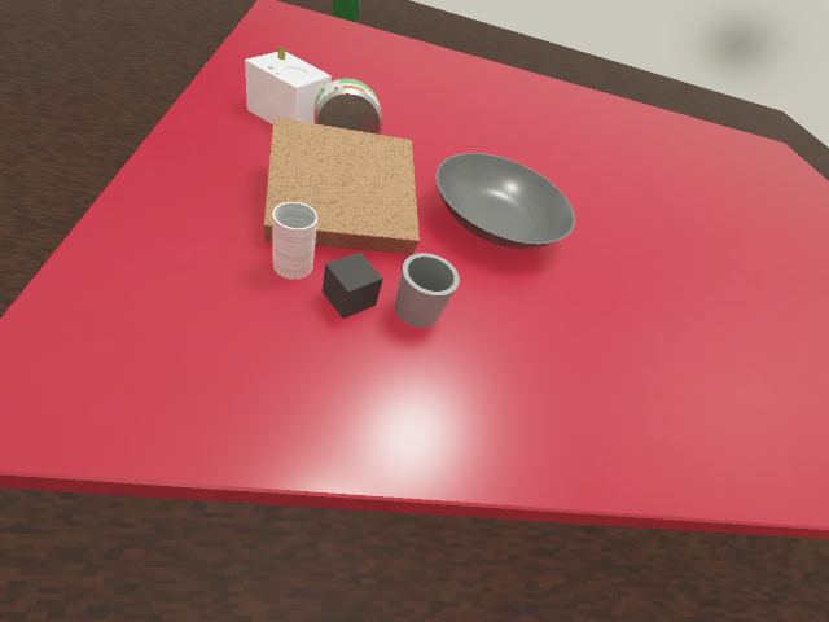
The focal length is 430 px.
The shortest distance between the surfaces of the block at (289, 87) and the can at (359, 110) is 0.6 in.
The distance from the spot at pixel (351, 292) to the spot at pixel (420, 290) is 2.3 in.
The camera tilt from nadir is 43 deg.
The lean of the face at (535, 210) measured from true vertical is 55 deg.
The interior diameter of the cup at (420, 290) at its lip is 1.7 in.
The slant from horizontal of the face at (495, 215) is 0 deg.
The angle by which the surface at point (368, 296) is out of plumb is 0 deg.
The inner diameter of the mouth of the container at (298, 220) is 1.4 in.
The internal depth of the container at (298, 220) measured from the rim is 2.2 in.
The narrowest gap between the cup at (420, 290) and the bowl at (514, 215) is 3.4 in.
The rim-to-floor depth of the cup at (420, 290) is 1.7 in.
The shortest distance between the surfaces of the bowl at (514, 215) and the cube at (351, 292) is 5.3 in.
